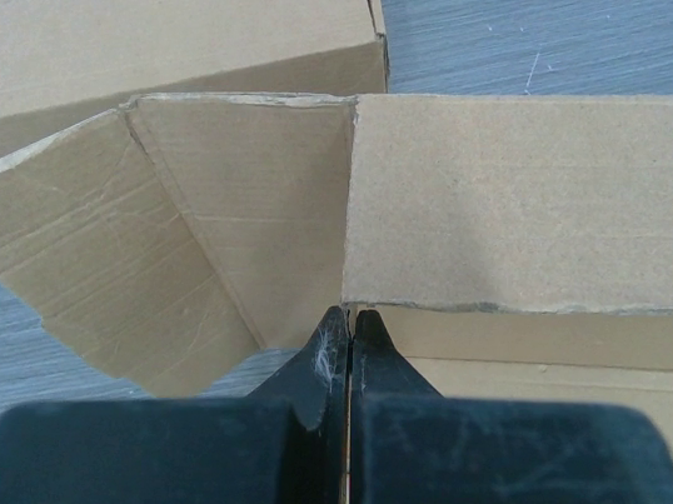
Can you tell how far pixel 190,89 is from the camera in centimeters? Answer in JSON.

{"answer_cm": 27.4}

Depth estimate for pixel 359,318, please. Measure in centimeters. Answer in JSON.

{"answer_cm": 13.4}

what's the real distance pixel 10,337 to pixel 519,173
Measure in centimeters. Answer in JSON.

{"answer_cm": 31.9}

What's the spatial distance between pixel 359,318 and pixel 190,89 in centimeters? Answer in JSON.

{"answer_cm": 19.7}

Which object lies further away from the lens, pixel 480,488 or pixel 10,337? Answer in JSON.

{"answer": "pixel 10,337"}

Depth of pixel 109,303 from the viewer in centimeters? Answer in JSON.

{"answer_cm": 18.8}

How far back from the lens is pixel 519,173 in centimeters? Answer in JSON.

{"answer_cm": 11.2}

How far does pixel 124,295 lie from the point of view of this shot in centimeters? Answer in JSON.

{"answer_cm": 19.1}

